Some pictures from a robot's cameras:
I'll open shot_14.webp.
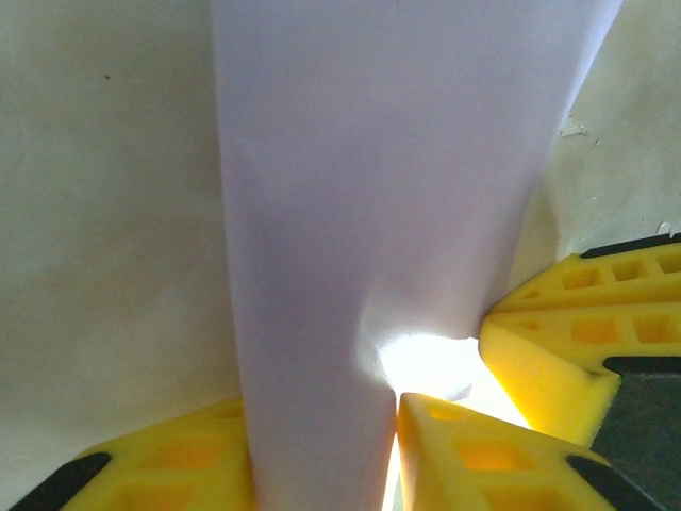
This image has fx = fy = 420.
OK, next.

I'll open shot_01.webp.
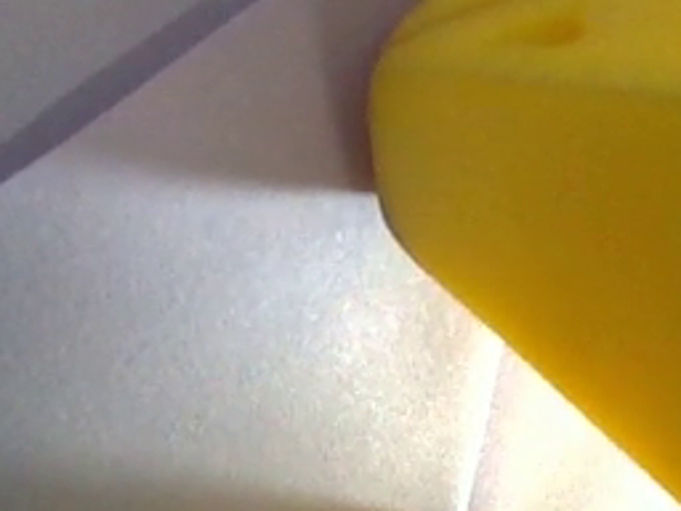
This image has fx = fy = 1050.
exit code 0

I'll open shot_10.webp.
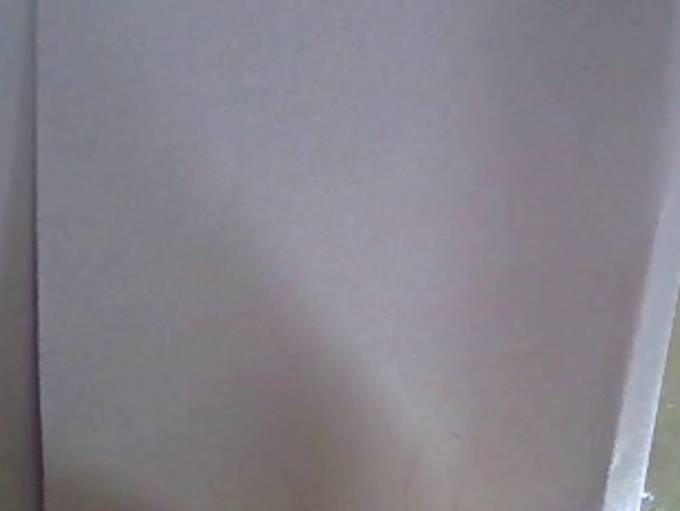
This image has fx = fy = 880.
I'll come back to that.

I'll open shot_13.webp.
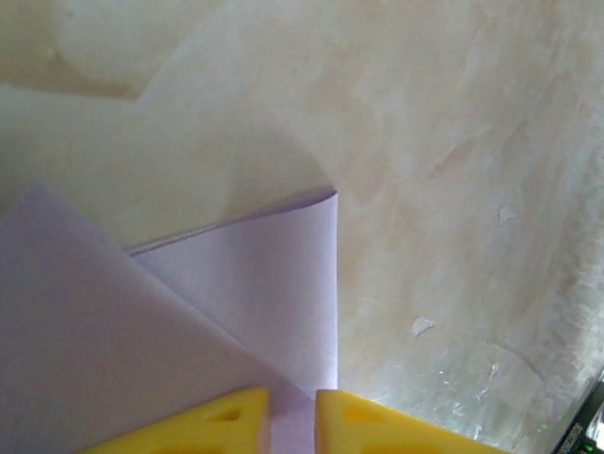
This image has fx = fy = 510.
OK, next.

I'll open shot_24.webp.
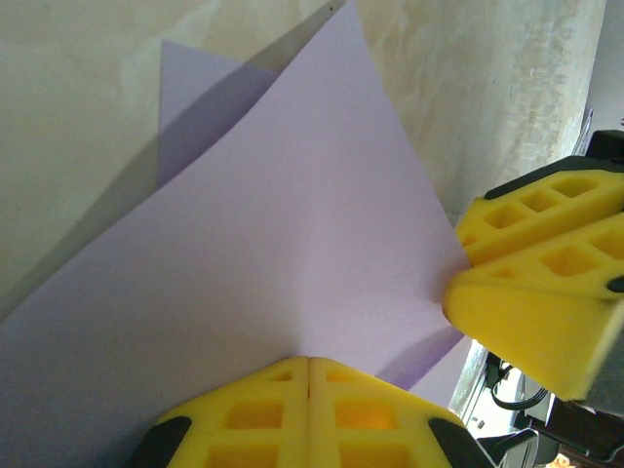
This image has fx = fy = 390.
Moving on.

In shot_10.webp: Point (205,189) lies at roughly 6.9 cm from the camera.
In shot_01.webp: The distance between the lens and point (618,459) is 10.5 cm.
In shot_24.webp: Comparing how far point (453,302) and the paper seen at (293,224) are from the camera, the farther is point (453,302).
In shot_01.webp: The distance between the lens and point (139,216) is 6.9 cm.
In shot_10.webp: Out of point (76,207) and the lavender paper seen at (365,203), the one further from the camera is the lavender paper seen at (365,203).
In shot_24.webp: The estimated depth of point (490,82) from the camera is 16.3 cm.
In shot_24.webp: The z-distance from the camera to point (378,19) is 8.9 cm.
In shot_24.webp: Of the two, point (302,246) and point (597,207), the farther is point (597,207).
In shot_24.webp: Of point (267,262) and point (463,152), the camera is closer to point (267,262).
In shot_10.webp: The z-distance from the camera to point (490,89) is 9.2 cm.
